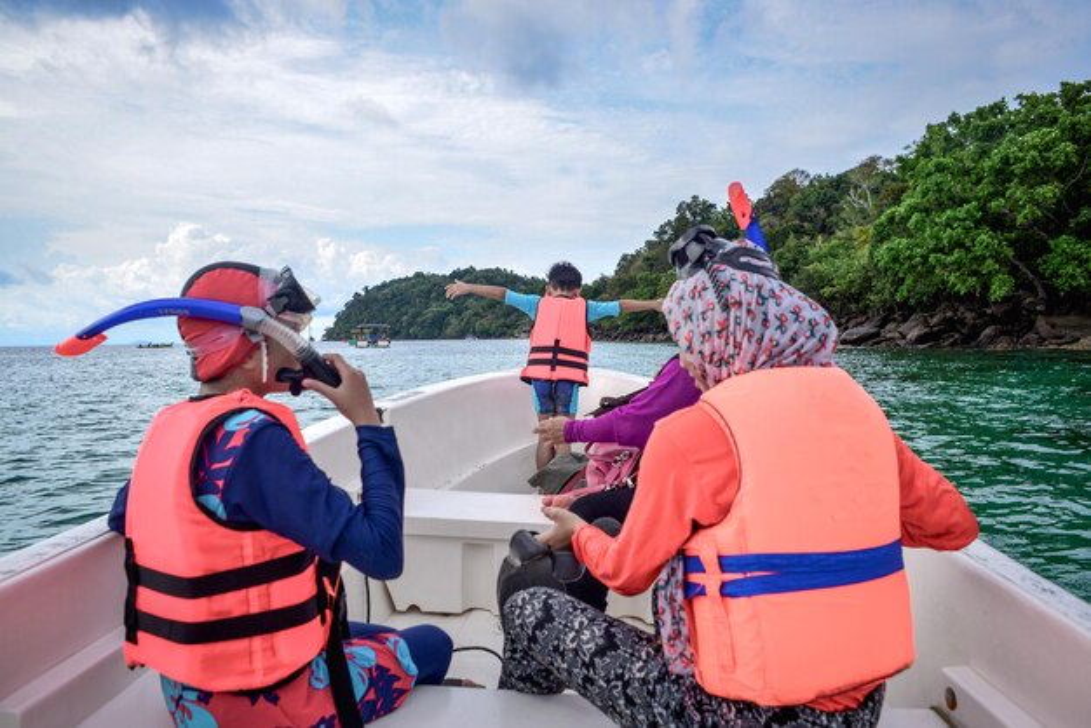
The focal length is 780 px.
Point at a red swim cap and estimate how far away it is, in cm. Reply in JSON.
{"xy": [218, 335], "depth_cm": 134.4}
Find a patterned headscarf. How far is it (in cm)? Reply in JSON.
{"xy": [720, 352], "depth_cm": 129.2}
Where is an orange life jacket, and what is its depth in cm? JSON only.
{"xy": [802, 546], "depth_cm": 112.7}
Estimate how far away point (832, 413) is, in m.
1.181
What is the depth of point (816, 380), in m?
1.199
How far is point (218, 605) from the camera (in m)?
1.226
